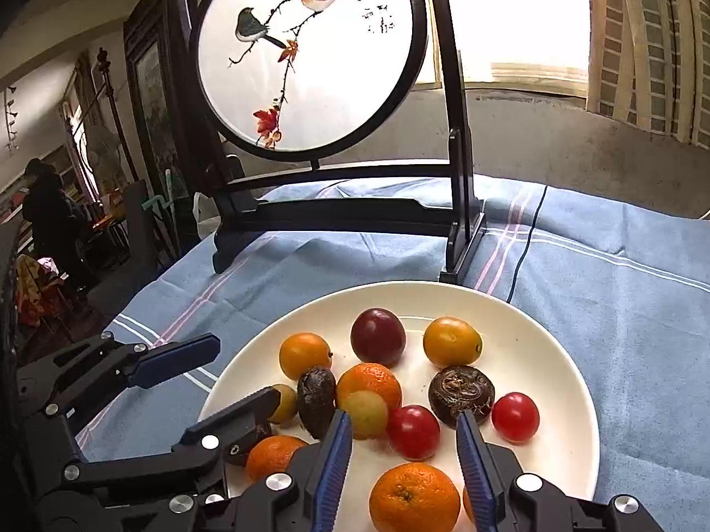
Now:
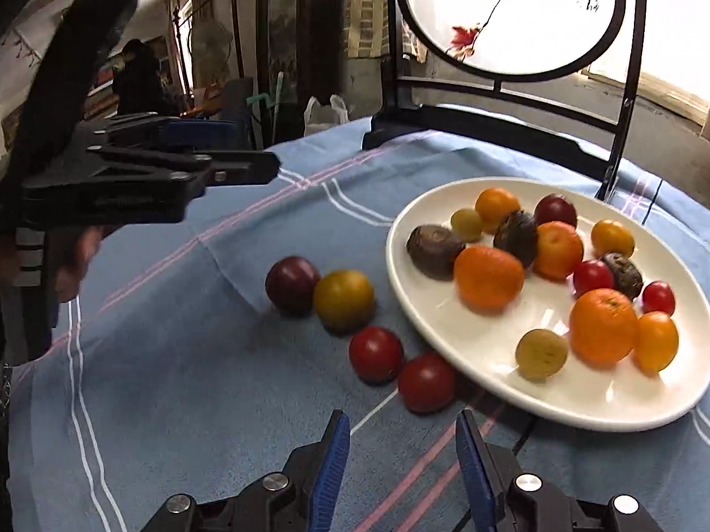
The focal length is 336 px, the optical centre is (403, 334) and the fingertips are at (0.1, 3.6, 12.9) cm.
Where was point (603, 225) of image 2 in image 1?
[436, 329]
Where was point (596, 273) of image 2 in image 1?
[411, 425]
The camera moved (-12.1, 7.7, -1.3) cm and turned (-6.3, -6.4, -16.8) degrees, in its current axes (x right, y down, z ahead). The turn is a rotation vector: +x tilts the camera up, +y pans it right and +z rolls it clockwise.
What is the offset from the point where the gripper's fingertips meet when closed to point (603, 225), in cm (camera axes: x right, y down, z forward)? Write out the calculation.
Match in image 1: (436, 329)
Lens distortion: too large to triangulate
Depth ≈ 24.0 cm
Right of the camera ≈ 17.2 cm
Down from the camera ≈ -9.4 cm
From the fingertips = (right, down, depth) - fingertips = (17.2, -9.4, 24.0) - (0.1, 3.6, 12.9) = (17.1, -13.0, 11.1) cm
Between the fingers? no
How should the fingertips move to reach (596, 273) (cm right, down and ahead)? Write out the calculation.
Match in image 1: (411, 425)
Lens distortion: too large to triangulate
Depth ≈ 20.1 cm
Right of the camera ≈ 13.3 cm
Down from the camera ≈ -4.3 cm
From the fingertips = (right, down, depth) - fingertips = (13.3, -4.3, 20.1) - (0.1, 3.6, 12.9) = (13.2, -7.9, 7.2) cm
Between the fingers? no
